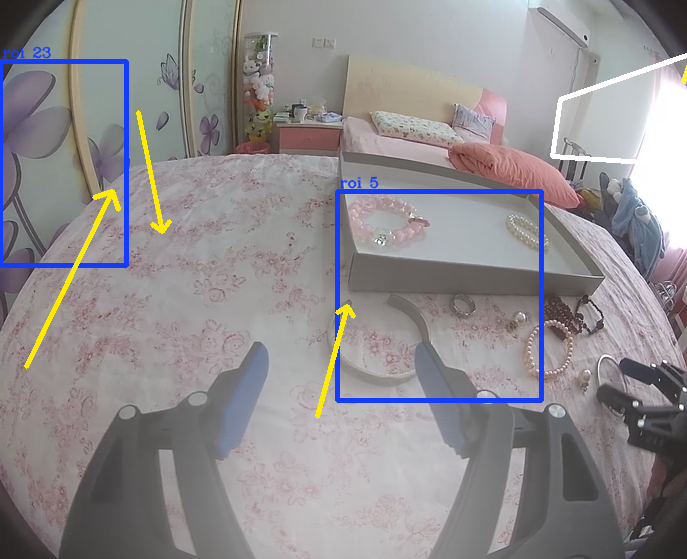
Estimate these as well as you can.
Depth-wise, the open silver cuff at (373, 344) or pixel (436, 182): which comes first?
The open silver cuff at (373, 344)
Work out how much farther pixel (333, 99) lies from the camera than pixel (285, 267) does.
About 155.7 cm
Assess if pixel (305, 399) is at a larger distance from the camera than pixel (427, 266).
No
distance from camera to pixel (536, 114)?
About 173.8 cm
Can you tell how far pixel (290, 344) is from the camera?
About 15.4 cm
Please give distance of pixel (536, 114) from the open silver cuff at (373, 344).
About 306.2 cm
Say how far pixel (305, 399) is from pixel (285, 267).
About 10.4 cm
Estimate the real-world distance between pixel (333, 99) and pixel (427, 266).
About 214.5 cm
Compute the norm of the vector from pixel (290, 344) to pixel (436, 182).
About 30.2 cm
